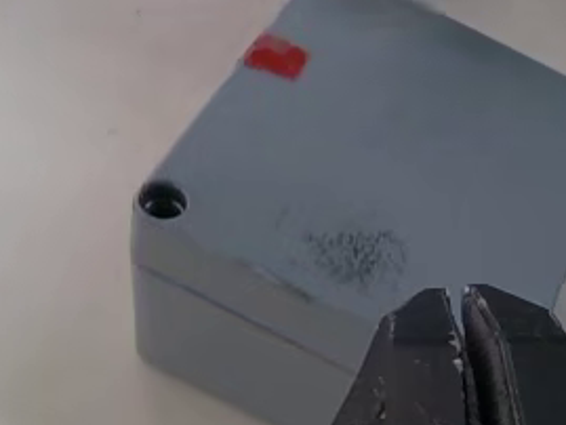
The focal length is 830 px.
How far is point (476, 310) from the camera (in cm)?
8.7
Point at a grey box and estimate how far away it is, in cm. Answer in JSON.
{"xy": [221, 333], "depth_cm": 15.4}
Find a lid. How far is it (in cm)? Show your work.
Location: (413, 154)
Edge pixels: (211, 99), (565, 276)
Span in the image = √((565 - 211)² + (276 - 99)²) = 396 px
Physical span ≈ 7.1 cm
Depth = focal length · physical span / span in the image = 830 · 7.1 / 396 = 14.9 cm
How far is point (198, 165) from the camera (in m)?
0.142
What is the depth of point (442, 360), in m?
0.077
